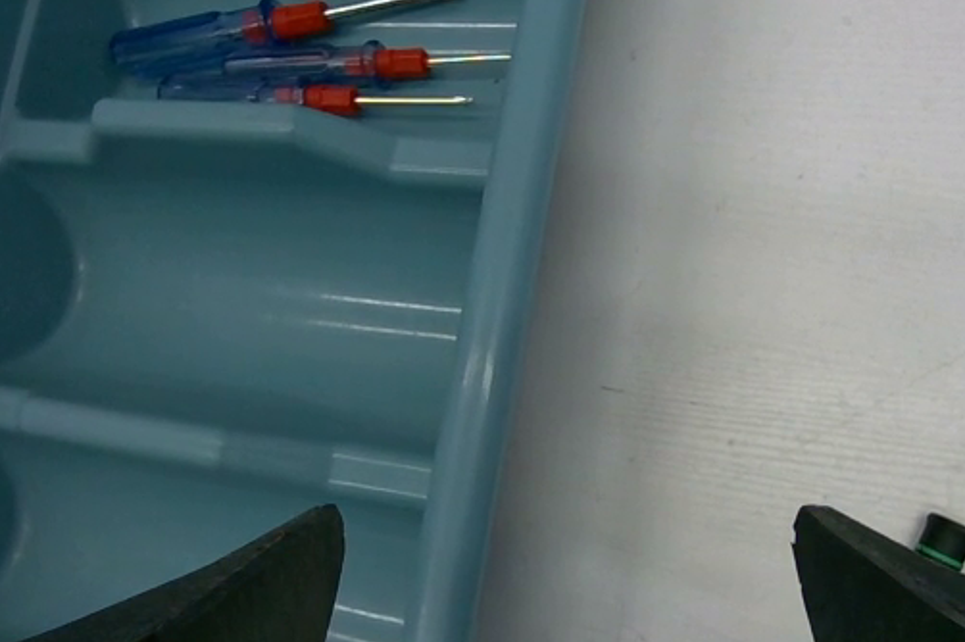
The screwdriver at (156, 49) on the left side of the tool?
yes
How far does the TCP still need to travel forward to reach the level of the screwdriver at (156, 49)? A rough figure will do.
Looks like 11 inches.
